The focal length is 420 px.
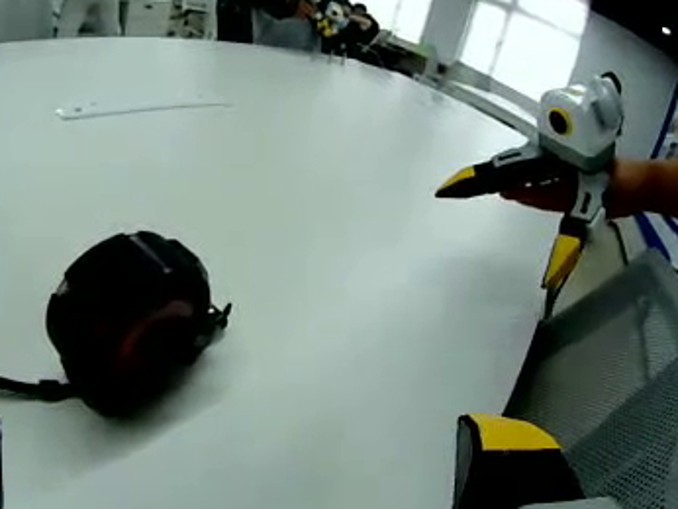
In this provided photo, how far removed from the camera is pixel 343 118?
82.5 centimetres

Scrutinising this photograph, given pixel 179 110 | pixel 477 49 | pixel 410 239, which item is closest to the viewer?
pixel 410 239

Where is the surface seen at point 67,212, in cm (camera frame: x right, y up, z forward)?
(-22.7, 3.5, 29.4)

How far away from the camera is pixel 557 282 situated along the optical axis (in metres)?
0.30

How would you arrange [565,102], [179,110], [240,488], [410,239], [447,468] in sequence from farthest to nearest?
[179,110] > [410,239] > [565,102] > [447,468] > [240,488]

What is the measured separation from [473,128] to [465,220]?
0.89 m

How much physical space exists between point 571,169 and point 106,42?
1106 millimetres

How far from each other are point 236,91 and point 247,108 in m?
0.12

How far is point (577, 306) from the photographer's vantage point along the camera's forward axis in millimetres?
397

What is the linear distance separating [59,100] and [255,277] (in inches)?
17.61

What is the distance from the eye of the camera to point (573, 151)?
1.069ft

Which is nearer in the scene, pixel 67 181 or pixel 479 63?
pixel 67 181

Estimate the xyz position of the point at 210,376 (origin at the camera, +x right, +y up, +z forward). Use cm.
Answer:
(-7.4, -7.4, 23.0)

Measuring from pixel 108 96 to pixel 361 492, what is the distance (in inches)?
24.71

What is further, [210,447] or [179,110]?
[179,110]

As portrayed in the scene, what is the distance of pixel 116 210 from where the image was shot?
32.3cm

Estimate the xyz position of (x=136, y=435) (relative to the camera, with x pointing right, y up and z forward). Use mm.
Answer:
(-99, -96, 180)

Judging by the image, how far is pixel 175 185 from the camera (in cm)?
39.0

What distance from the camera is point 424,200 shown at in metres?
0.58

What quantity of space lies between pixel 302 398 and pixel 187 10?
5140 millimetres

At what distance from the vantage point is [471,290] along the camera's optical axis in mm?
424

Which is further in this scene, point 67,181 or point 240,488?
point 67,181

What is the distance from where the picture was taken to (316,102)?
34.15 inches
